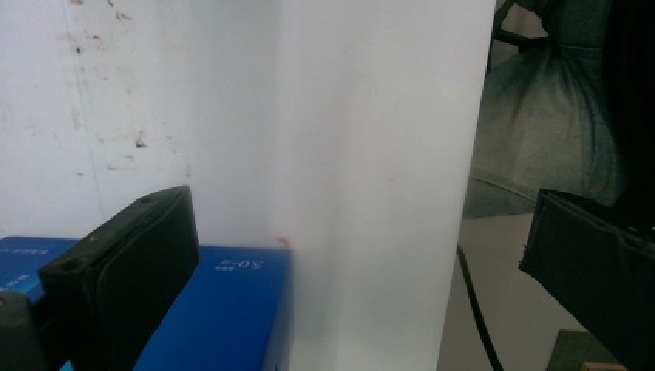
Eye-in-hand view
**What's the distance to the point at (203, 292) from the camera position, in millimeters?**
From the lens, the point at (203, 292) is about 221 millimeters away.

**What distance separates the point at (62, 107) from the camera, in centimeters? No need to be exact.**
The camera is separated from the point at (62, 107) by 25 centimeters.

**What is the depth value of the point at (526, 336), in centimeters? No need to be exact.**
Along the camera's viewing axis, the point at (526, 336) is 110 centimeters out.

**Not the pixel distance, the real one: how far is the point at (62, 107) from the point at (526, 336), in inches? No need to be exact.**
The distance separating the point at (62, 107) and the point at (526, 336) is roughly 52 inches.

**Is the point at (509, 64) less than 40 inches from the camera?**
Yep.

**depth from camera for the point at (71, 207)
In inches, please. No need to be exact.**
The estimated depth of the point at (71, 207) from the camera is 11 inches.

